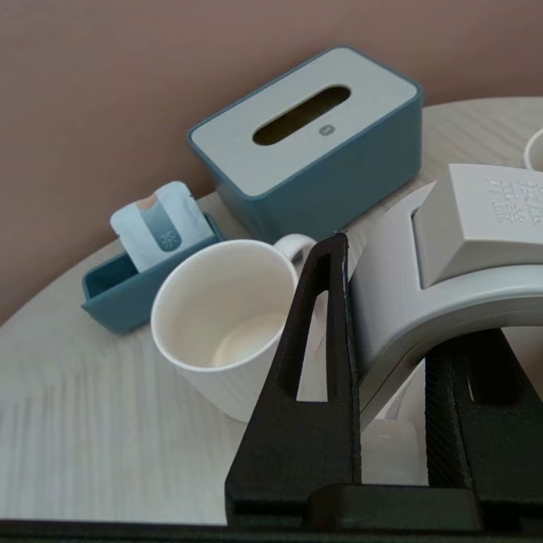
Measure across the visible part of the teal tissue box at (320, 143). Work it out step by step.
Physical size ≈ 14.0 cm
Edge pixels: (281, 77), (361, 214)
Apparent size = √((361 − 281)² + (214 − 77)²) = 159 px
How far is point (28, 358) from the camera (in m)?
0.420
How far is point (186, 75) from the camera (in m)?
0.409
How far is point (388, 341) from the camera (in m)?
0.092
